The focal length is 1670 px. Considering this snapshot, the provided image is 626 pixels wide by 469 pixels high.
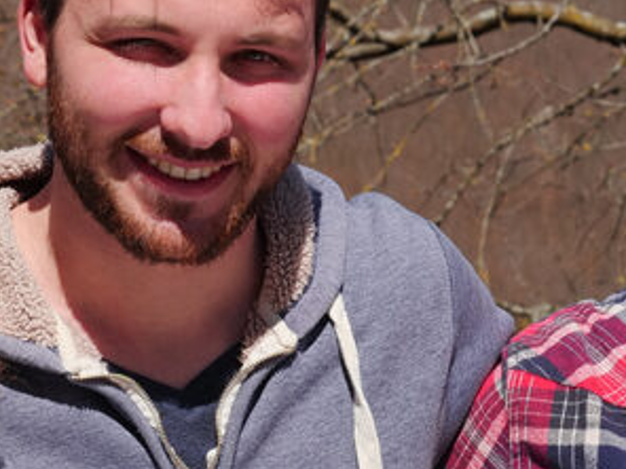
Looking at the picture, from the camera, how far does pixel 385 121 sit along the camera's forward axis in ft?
19.9

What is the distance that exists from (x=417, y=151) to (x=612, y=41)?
1.48 meters

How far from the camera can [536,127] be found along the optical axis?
16.1 ft

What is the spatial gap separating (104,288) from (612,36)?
3368 mm

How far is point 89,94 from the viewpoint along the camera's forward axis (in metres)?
1.87

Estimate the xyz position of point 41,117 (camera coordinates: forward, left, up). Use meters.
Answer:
(5.28, 0.86, 0.37)

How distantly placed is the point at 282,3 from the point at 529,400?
56cm

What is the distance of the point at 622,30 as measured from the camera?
4.97 metres

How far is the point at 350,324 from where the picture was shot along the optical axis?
2.02m

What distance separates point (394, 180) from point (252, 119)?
13.6ft

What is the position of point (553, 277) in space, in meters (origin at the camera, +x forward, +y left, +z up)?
(6.10, -0.87, -0.16)

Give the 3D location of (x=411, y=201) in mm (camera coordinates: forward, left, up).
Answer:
(5347, -313, 104)

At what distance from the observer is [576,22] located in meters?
4.99

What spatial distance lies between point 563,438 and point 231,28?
618 mm

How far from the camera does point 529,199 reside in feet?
17.6

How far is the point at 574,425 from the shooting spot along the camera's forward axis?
1.97 m

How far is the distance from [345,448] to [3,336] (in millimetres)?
425

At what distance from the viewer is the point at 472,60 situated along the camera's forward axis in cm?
472
